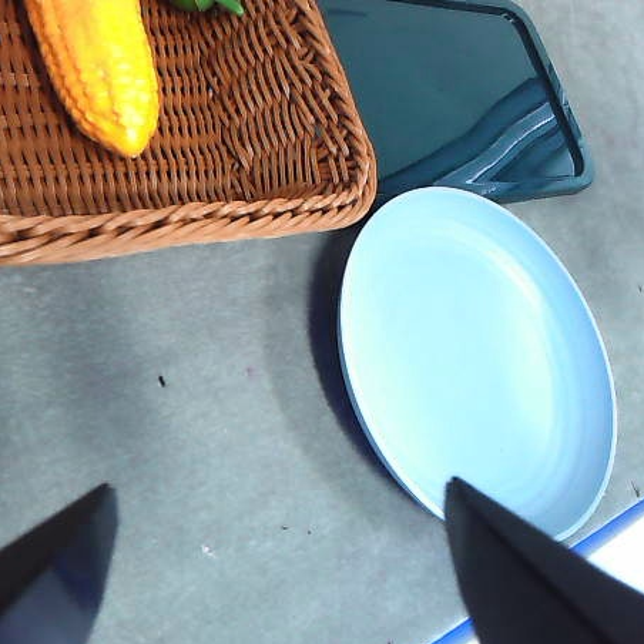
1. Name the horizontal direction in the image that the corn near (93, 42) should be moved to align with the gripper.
Right
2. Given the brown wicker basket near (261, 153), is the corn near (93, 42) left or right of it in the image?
Left
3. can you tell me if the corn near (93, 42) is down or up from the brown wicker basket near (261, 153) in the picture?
Up
